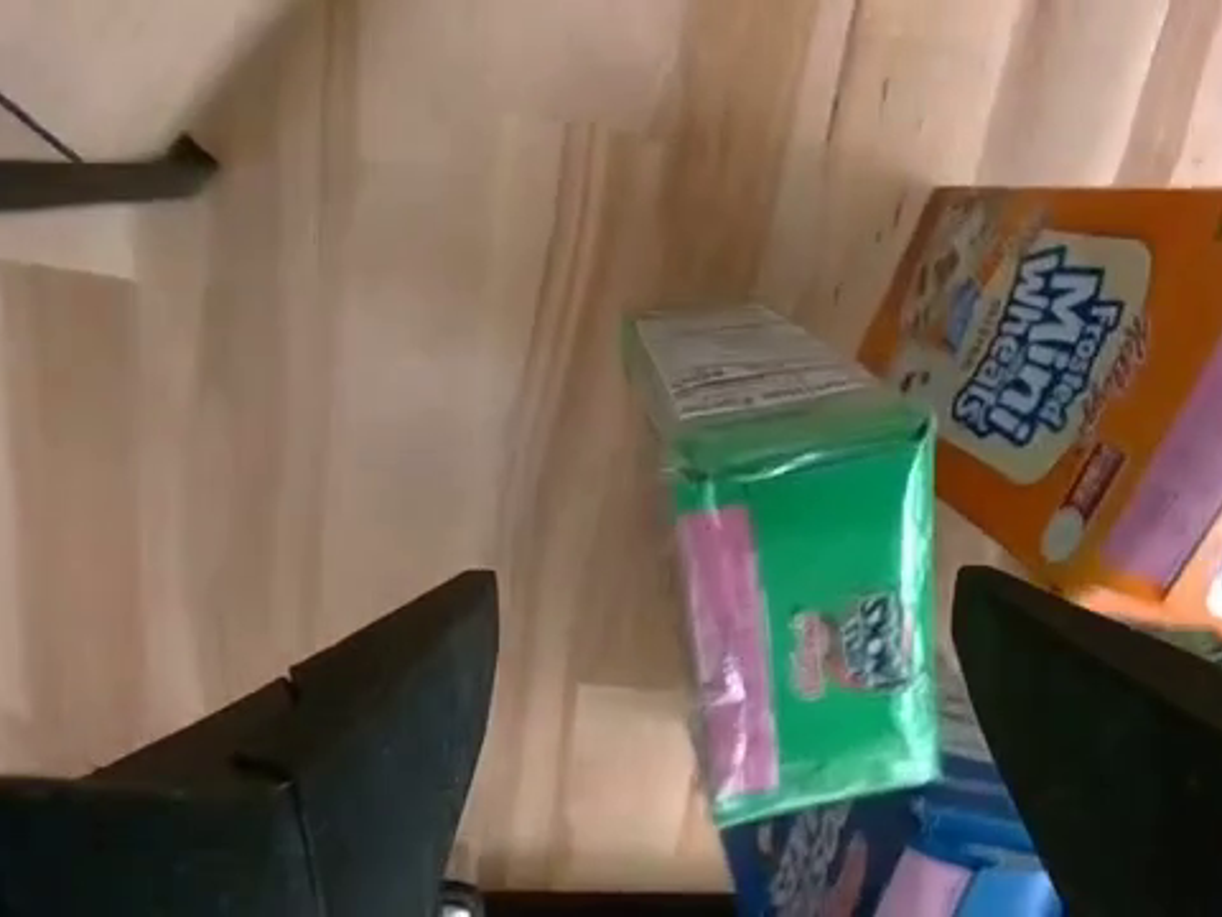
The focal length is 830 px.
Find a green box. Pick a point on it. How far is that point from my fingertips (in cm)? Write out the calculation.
Where the fingertips would meet: at (739, 601), depth ≈ 10.9 cm
Green box: at (808, 587), depth ≈ 12.4 cm
Ahead = object depth - fingertip depth = 12.4 - 10.9 = 1.5 cm
Right of the fingertips ≈ 1.2 cm
Down from the fingertips ≈ 0.0 cm
Distance = sqrt(ahead^2 + right^2 + down^2) = sqrt(1.5^2 + 1.2^2 + 0.0^2) = 1.9 cm
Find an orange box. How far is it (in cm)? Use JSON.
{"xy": [1174, 383], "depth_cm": 13.7}
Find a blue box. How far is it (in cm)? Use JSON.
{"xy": [897, 877], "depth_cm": 15.6}
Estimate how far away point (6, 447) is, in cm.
22.2
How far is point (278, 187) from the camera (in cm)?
21.2
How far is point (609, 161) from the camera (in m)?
0.222
